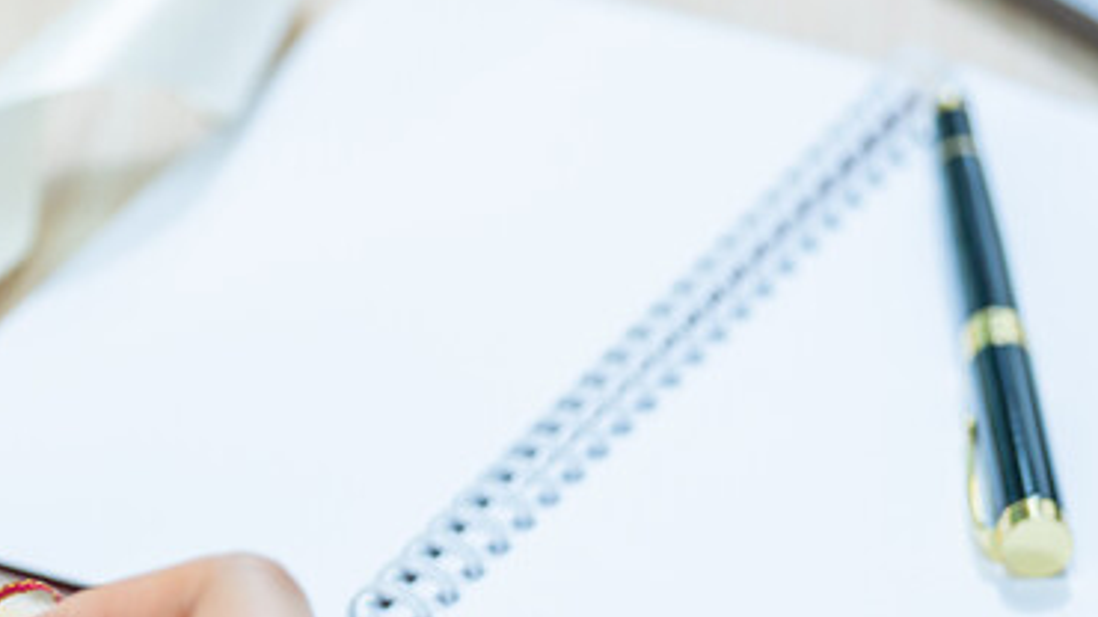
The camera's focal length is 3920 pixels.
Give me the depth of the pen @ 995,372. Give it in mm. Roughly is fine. 913
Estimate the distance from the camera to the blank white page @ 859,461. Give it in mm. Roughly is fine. 911
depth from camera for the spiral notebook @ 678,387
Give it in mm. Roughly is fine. 936
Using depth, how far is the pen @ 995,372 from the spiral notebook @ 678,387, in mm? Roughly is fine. 74
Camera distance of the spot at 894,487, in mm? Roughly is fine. 904
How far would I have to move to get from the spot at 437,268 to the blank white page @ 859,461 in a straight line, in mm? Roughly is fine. 121
